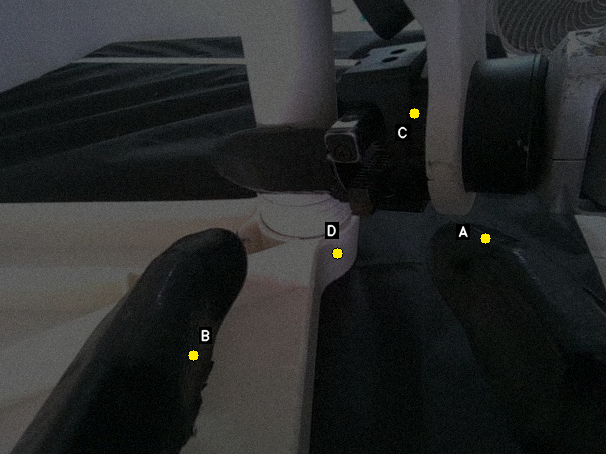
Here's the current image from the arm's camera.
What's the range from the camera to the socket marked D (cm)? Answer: Looks like 23.0 cm.
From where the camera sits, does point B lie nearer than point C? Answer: Yes
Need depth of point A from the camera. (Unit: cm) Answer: It's 7.9 cm away.
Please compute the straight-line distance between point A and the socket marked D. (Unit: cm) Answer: Approximately 15.3 cm.
